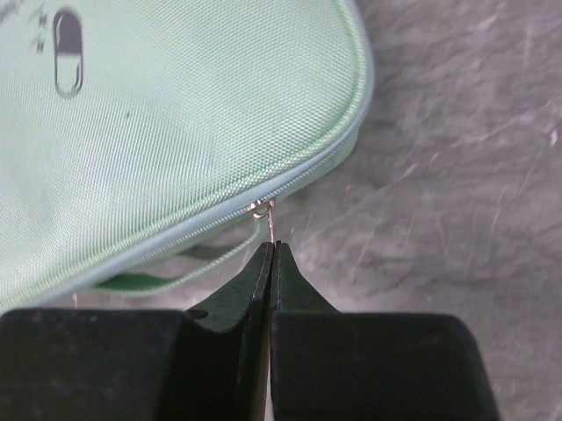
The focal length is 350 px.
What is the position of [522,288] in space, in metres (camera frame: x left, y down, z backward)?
(-0.147, 0.050, -0.214)

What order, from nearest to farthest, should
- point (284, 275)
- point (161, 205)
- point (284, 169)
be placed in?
point (284, 275) < point (284, 169) < point (161, 205)

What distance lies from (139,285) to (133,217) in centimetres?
10.5

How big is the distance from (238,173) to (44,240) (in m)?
0.13

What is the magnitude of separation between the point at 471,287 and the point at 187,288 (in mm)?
193

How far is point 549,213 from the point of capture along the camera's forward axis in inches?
8.36

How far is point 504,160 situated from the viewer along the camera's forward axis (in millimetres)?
217

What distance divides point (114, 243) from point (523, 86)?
10.07 inches

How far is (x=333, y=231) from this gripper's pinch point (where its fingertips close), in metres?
0.09

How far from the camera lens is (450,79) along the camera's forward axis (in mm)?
223

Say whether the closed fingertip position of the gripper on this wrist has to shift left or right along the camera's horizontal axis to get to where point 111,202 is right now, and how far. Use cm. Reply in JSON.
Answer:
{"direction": "left", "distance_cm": 8.2}

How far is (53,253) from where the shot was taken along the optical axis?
18.3 centimetres

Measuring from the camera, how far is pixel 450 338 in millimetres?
32

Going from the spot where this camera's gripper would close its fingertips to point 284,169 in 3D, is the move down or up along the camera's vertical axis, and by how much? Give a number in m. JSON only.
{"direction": "up", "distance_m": 0.033}

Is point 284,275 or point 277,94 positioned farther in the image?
point 277,94

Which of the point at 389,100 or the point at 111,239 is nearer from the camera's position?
the point at 111,239

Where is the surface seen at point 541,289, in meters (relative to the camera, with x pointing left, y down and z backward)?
(-0.158, 0.051, -0.213)

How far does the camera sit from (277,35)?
137 mm

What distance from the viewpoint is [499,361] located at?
0.708 feet

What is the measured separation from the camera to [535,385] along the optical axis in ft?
0.70

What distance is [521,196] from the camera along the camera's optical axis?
8.47 inches

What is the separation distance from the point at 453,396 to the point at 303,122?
0.11 metres

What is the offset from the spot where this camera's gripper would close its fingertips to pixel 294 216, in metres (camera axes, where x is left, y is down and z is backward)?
(-0.010, -0.013, -0.089)

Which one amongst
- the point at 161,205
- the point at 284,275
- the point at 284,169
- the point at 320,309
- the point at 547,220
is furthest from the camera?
the point at 547,220

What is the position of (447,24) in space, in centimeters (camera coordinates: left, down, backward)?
(-10.4, -12.1, -22.4)
